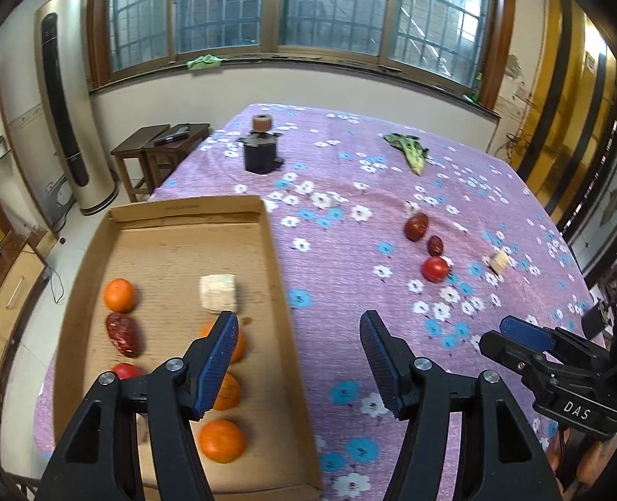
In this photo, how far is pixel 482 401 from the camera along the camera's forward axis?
53mm

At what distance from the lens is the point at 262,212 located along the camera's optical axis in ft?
0.948

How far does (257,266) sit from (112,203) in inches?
72.95

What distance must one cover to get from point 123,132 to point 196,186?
5.570ft

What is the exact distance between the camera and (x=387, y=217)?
1.093ft

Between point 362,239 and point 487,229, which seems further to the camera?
point 487,229

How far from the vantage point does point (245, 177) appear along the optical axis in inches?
14.59

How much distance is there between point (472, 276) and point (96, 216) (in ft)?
6.821

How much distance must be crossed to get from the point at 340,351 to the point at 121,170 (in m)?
1.603

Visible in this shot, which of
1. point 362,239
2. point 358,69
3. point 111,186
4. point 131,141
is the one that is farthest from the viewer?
point 111,186

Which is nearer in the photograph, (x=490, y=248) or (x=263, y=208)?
(x=263, y=208)

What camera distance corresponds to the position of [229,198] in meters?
0.276

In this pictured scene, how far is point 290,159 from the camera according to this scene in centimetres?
43.2

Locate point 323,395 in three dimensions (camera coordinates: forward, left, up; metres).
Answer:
(0.182, -0.014, -0.120)

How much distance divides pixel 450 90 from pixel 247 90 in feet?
3.822

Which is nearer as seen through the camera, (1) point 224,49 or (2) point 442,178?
(2) point 442,178

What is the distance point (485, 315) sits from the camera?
0.245 m

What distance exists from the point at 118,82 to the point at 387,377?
1997 millimetres

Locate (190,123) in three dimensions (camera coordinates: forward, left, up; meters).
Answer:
(1.292, 0.733, 0.804)

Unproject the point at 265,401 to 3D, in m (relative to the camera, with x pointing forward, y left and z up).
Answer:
(0.171, 0.033, -0.120)

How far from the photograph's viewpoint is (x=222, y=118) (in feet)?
4.180

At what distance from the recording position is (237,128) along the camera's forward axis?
0.506 meters

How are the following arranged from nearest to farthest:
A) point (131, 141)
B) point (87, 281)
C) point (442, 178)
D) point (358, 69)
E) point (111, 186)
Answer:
point (87, 281) < point (442, 178) < point (358, 69) < point (131, 141) < point (111, 186)
